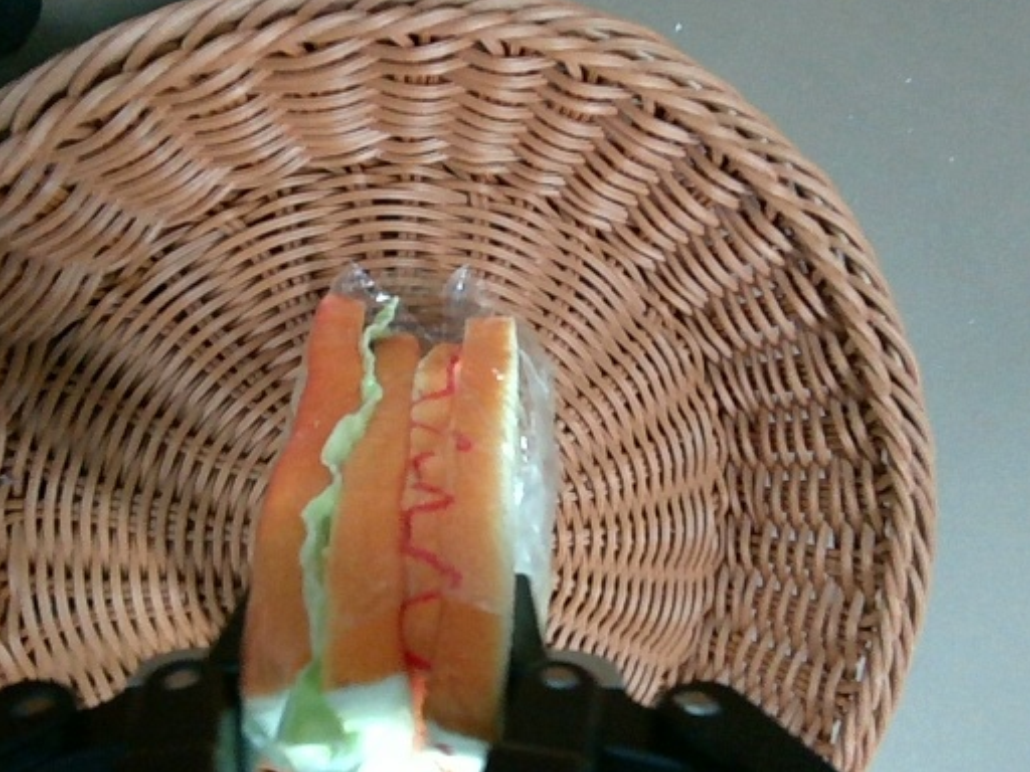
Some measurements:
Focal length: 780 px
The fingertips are 0.078 meters off the floor.
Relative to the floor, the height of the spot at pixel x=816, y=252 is 0.058 meters.
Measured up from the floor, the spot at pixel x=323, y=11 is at 0.050 meters.
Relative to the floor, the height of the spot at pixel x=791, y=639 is 0.039 meters.
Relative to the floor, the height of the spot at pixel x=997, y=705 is 0.000 meters.
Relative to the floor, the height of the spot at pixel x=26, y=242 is 0.036 meters.
